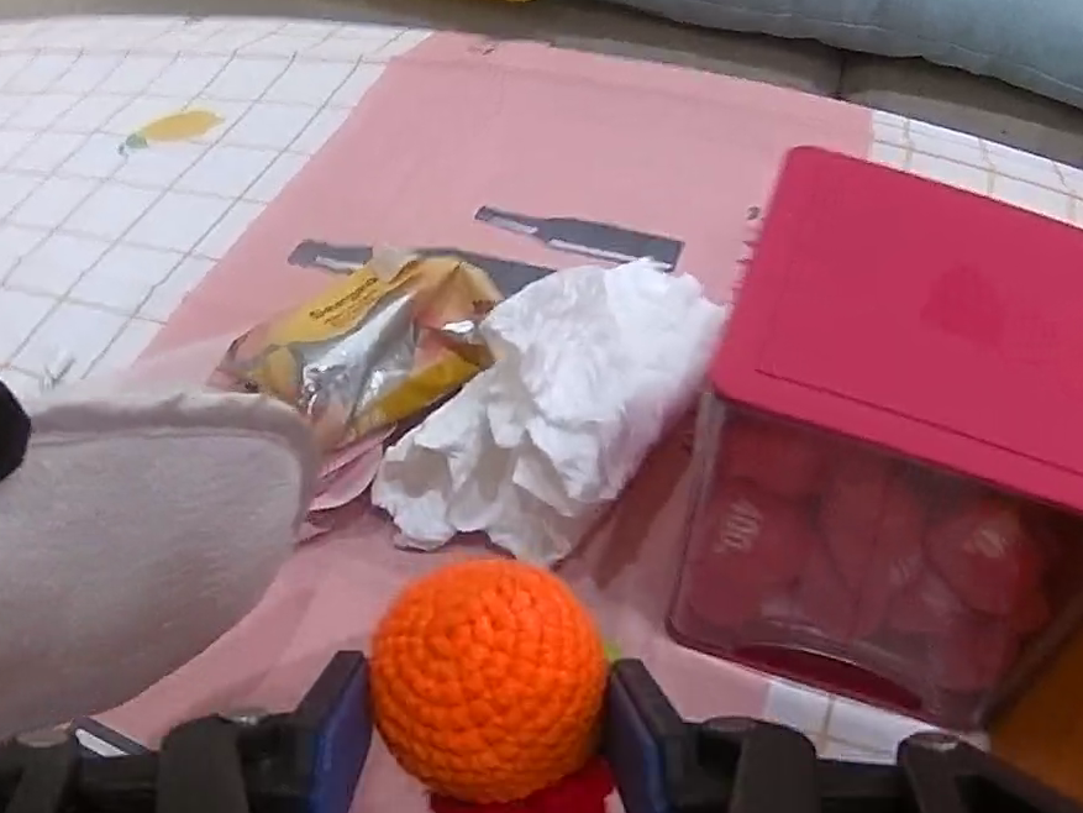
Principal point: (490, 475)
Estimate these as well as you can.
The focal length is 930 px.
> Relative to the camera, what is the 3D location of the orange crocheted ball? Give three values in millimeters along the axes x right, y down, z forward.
(0, 28, 126)
